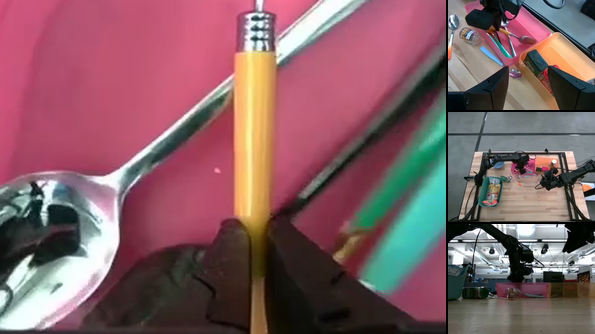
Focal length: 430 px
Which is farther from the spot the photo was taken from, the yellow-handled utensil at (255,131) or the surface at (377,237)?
surface at (377,237)
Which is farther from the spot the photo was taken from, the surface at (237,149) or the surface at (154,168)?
surface at (154,168)
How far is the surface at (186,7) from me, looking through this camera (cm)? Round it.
12
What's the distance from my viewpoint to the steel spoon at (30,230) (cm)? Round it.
11
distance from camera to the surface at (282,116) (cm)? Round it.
13
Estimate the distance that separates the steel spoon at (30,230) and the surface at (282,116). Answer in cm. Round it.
8
